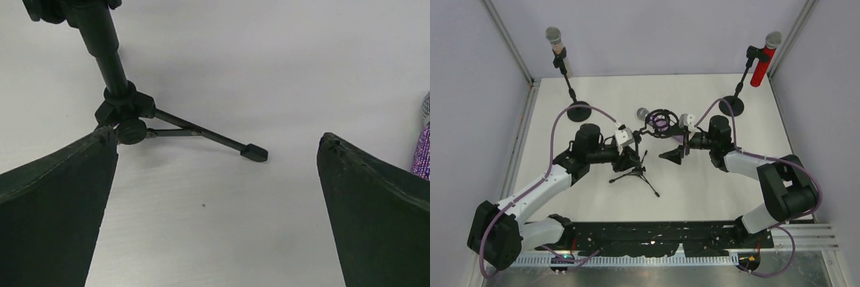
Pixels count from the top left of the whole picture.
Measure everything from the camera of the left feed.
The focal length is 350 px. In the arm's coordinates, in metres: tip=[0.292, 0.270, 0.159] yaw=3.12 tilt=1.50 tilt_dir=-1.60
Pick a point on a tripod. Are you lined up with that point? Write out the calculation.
Tripod: pixel (127, 119)
Going straight down, the gripper lands at: (205, 230)
Offset right in the image: about -0.059 m
Offset up in the image: about 0.059 m
Image right, in the arm's axes = (cos(yaw), sin(yaw)) = (cos(3.12), sin(3.12)) = (-1.000, 0.022)
Image up, in the arm's axes = (-sin(yaw), cos(yaw)) = (-0.022, -1.000)
Move = offset right * image right + offset up * image up = -0.059 * (-1.000, 0.022) + 0.059 * (-0.022, -1.000) = (0.058, -0.060) m
Target = tip + move = (0.292, 0.270) + (0.058, -0.060) = (0.350, 0.210) m
Length of the move = sqrt(0.058^2 + (-0.060)^2) = 0.083 m
Lined up (within 0.02 m)? 0.083 >= 0.02, so no
